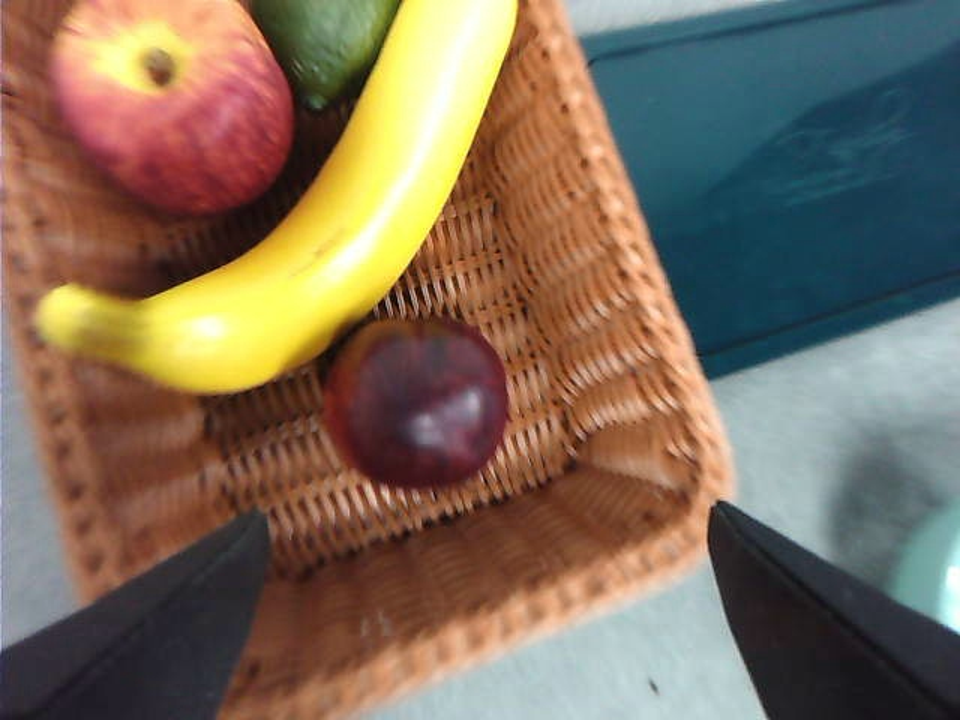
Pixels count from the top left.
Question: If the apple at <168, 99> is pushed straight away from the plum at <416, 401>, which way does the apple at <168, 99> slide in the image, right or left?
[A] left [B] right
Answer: A

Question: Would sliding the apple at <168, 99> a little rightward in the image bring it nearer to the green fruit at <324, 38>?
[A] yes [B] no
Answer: A

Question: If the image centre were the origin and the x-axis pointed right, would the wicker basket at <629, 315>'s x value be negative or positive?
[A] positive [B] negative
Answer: A

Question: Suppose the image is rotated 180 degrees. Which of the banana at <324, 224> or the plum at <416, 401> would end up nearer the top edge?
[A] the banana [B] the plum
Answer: B

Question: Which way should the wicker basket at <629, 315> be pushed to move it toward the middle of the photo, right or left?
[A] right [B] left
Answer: B

